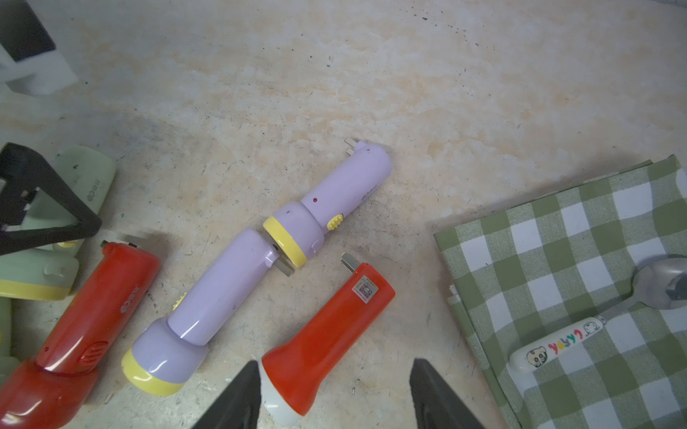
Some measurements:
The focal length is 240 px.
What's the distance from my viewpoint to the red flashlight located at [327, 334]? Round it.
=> 17 centimetres
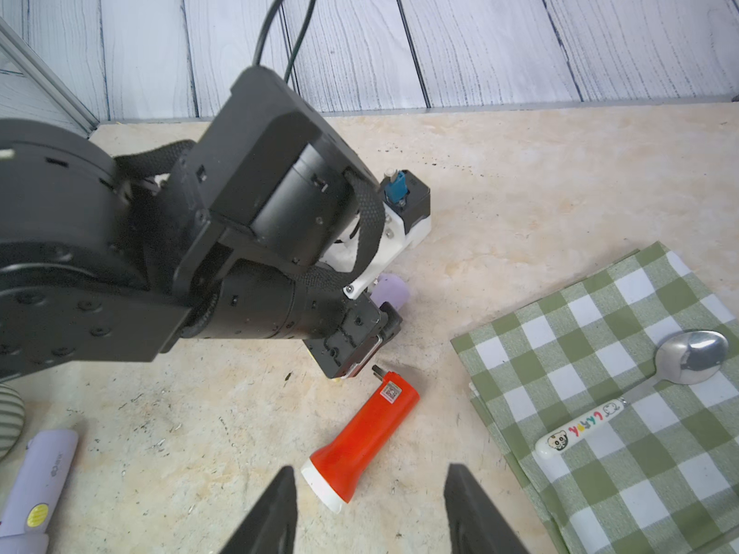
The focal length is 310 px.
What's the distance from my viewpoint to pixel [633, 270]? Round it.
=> 28 centimetres
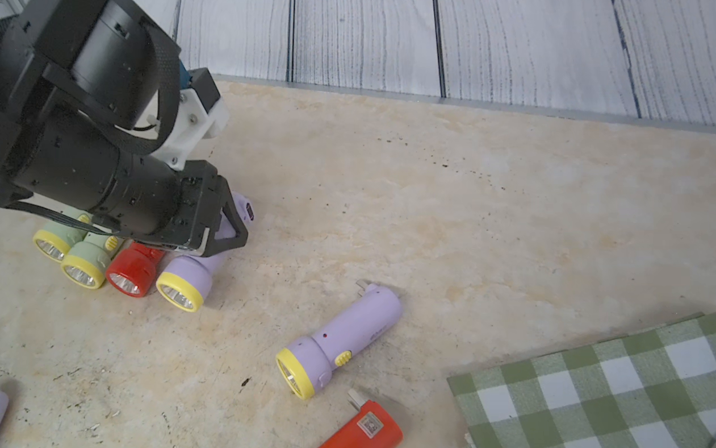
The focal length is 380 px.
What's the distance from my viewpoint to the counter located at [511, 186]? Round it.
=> 47 centimetres
